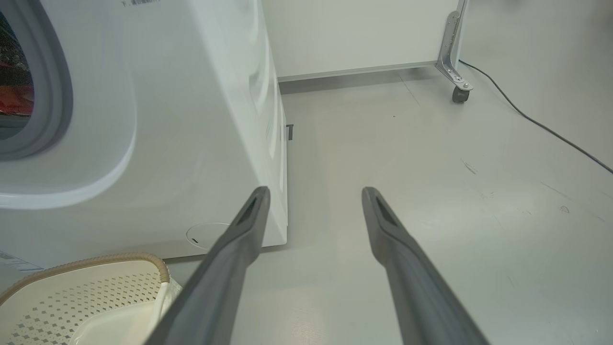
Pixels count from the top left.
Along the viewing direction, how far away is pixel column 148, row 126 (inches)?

About 8.6 inches.

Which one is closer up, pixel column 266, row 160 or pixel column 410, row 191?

Pixel column 266, row 160.

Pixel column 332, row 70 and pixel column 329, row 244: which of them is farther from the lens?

Pixel column 332, row 70.

